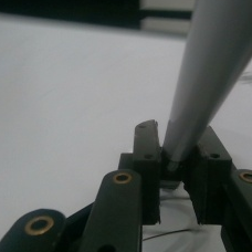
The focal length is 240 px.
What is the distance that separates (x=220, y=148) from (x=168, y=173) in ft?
0.08

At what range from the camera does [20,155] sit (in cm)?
19.0

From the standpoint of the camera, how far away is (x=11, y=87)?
0.23 meters

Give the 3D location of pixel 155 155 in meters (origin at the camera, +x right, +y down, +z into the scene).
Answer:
(0.010, 0.010, 0.079)

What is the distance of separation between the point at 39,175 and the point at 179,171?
0.12 meters

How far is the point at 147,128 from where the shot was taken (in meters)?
0.10

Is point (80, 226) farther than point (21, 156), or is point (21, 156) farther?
point (21, 156)

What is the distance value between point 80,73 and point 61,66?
2.4 cm

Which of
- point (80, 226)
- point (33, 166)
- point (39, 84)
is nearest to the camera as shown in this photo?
point (80, 226)

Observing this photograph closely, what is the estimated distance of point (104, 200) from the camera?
0.06 meters

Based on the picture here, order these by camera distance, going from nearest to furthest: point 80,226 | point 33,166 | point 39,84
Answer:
1. point 80,226
2. point 33,166
3. point 39,84

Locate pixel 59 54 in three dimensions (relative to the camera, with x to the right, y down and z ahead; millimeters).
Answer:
(-58, -62, 217)

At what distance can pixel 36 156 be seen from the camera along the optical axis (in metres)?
0.18

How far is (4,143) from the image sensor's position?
0.20 meters

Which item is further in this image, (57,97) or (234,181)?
(57,97)

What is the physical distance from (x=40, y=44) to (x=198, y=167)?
0.687ft

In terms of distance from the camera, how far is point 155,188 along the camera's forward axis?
77 millimetres

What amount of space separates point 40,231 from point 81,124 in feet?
0.40

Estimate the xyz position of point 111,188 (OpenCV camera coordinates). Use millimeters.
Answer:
(-4, 17, 66)

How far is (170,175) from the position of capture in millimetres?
95

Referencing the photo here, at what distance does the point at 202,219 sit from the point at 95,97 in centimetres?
12.3

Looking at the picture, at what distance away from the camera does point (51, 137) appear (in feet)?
0.60

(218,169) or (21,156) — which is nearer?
(218,169)
